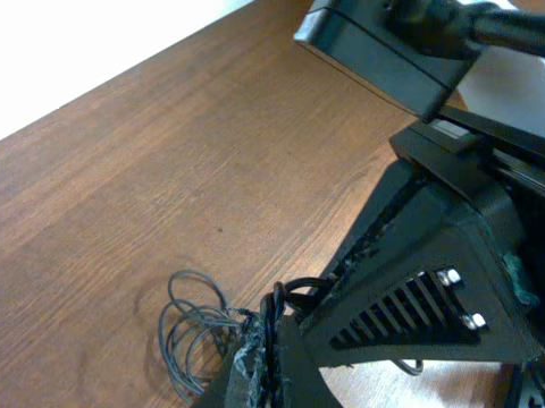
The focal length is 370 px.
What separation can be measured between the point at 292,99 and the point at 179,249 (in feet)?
1.162

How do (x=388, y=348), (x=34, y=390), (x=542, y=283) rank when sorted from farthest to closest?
1. (x=34, y=390)
2. (x=388, y=348)
3. (x=542, y=283)

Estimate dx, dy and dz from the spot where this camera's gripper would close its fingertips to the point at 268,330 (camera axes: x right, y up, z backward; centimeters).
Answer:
(-0.1, 0.6, 1.3)

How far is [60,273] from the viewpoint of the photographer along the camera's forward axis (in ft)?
1.401

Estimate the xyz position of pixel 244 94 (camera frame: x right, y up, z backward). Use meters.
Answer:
(-0.049, 0.192, -0.648)

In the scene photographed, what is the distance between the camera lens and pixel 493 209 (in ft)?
0.307

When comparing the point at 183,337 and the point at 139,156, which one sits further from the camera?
the point at 139,156

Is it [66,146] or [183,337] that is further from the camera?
[66,146]

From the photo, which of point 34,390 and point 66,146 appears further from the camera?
point 66,146

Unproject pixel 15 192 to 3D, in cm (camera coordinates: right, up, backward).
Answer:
(-32.3, 1.5, -46.4)

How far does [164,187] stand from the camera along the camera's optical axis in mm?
517

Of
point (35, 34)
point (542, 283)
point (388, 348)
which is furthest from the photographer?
point (35, 34)

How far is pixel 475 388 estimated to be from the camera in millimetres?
470

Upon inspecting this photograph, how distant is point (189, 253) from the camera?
18.74 inches

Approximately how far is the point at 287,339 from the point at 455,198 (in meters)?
0.060

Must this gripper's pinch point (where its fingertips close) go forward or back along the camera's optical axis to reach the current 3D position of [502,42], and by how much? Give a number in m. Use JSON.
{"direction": "back", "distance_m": 0.026}

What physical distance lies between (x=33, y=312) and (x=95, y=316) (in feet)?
0.210

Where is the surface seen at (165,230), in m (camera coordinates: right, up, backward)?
(-0.140, -0.035, -0.484)

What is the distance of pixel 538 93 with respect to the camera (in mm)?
91

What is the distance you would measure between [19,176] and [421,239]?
52.6 centimetres

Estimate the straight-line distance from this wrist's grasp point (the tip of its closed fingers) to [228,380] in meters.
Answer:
0.035

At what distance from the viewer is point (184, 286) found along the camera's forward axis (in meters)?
0.453

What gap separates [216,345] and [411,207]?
359 mm

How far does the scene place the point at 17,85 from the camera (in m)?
0.476

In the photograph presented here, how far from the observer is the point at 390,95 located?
0.091 meters

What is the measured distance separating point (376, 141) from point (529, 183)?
59.7cm

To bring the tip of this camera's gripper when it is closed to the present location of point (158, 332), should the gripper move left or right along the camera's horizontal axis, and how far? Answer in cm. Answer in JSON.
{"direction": "left", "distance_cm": 13.0}
